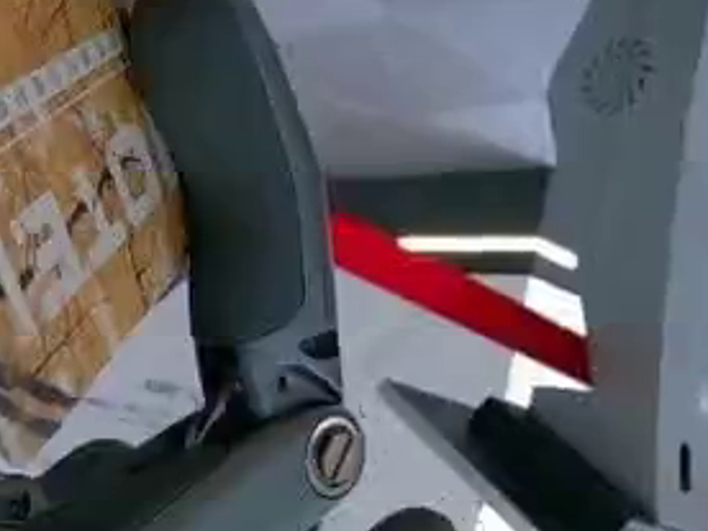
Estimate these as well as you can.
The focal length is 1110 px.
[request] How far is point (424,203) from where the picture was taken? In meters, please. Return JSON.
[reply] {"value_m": 3.78}
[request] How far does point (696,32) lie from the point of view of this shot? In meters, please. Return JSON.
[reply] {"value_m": 1.20}
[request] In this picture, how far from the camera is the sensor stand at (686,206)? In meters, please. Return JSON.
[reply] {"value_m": 1.17}
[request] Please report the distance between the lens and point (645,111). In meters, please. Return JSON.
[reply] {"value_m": 1.22}
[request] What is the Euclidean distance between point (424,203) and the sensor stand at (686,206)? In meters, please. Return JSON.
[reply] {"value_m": 2.62}
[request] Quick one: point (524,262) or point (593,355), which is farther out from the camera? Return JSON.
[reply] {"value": "point (524,262)"}
